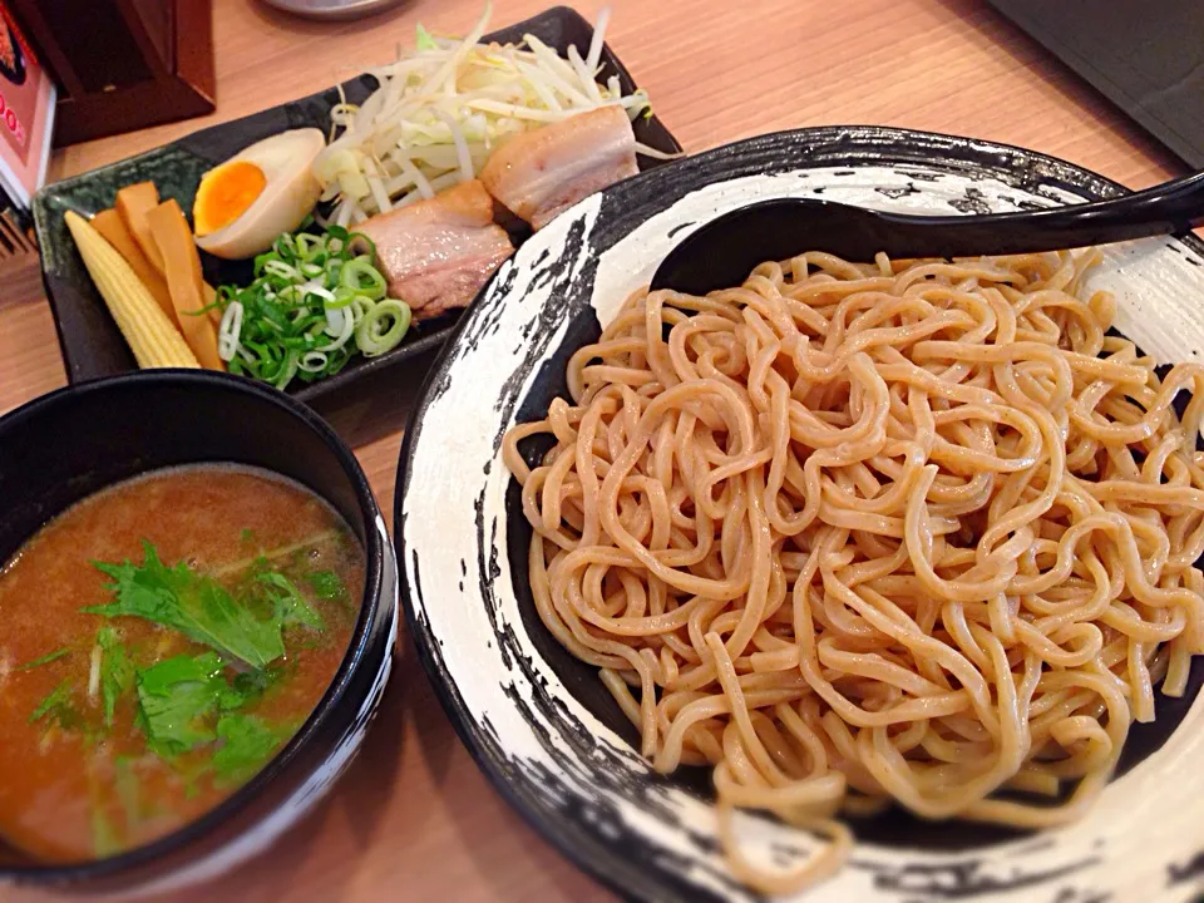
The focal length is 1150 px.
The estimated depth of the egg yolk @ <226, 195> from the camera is 15.7 inches.
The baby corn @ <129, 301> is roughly 0.5 inches across.
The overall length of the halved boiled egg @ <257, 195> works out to 2.3 inches.
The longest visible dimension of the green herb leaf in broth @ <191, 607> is 2.0 inches.
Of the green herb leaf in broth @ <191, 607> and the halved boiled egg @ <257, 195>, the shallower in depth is the green herb leaf in broth.
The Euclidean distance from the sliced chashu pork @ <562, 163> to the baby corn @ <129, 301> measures 5.9 inches.
